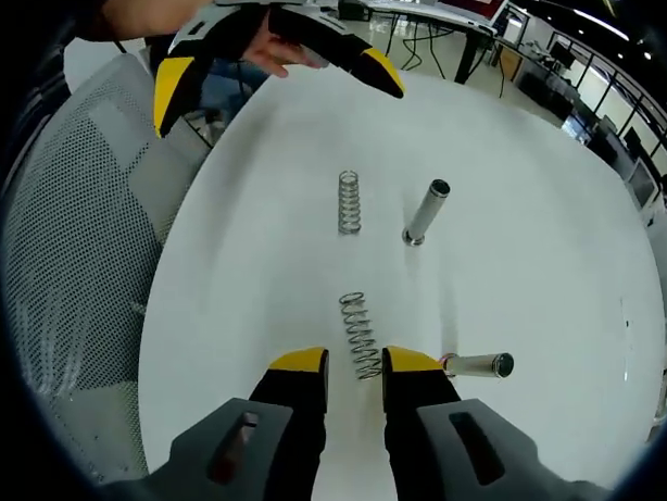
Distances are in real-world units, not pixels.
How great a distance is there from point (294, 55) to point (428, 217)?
0.187 m

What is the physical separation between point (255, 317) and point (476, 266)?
16.1cm

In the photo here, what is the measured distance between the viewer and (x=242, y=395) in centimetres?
11.3

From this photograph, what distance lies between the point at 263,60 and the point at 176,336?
0.256 meters

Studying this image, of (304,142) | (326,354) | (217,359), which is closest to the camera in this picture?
(326,354)

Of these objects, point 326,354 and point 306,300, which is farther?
point 306,300

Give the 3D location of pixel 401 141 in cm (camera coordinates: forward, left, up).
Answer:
(21.4, -7.0, 11.4)

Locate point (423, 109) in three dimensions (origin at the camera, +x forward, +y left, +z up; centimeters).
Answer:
(25.3, -12.0, 19.3)

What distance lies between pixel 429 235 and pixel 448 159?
0.342ft

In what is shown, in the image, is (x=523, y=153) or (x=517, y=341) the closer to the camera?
(x=517, y=341)

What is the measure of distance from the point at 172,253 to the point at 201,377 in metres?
0.102

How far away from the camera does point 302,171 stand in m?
0.193

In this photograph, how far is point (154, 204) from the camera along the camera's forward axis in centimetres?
16.7

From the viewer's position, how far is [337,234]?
16.3 centimetres

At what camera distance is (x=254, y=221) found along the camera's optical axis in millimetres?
169

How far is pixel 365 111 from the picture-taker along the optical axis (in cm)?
24.3

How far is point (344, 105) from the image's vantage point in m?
0.249

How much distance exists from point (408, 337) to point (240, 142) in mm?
243

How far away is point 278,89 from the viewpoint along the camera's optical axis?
0.280 m

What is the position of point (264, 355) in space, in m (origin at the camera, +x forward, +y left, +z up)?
(0.125, 0.043, -0.064)

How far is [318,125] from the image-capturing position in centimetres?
22.6

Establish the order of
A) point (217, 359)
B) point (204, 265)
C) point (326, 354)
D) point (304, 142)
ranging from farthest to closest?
point (304, 142) > point (204, 265) > point (217, 359) > point (326, 354)

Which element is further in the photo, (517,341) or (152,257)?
(152,257)
